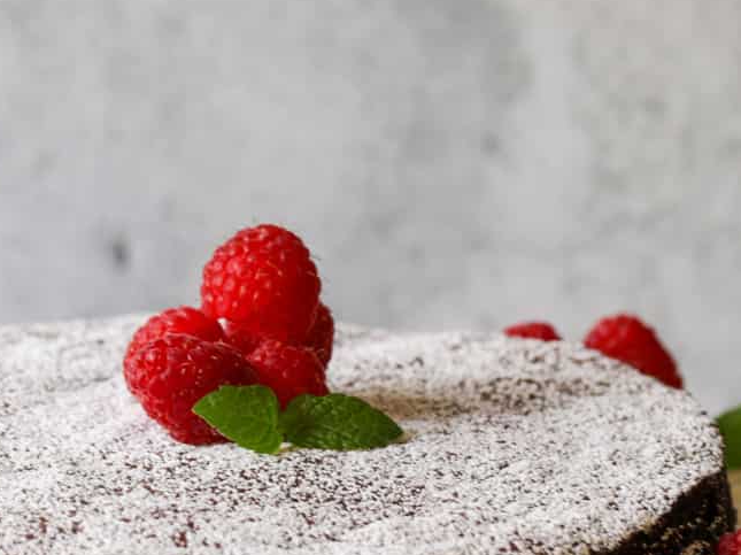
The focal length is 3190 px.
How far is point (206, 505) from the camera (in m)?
0.669
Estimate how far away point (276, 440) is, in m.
0.691
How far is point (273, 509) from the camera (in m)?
0.668
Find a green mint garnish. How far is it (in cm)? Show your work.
Pixel: (295, 421)
Edges: (194, 410), (401, 431)
Size in pixels = √((401 - 194)² + (431 - 410)²) = 208 px
Physical size ≈ 4.6 cm
Depth = focal length × physical size / size in pixels = 3190 × 4.6 / 208 = 70.5 cm
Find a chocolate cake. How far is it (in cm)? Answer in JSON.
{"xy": [231, 526], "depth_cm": 66.0}
